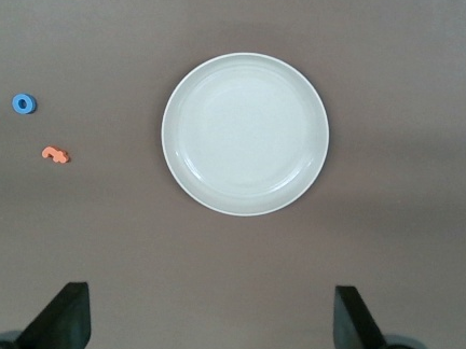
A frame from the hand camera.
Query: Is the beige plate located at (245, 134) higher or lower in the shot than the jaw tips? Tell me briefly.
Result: In the shot, the beige plate located at (245, 134) appears higher than the jaw tips.
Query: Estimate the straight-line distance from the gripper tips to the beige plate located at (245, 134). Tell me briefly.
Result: 35.9 cm away.
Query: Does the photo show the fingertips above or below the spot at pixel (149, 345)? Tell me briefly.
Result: The fingertips appear above the spot at pixel (149, 345) in the photo.
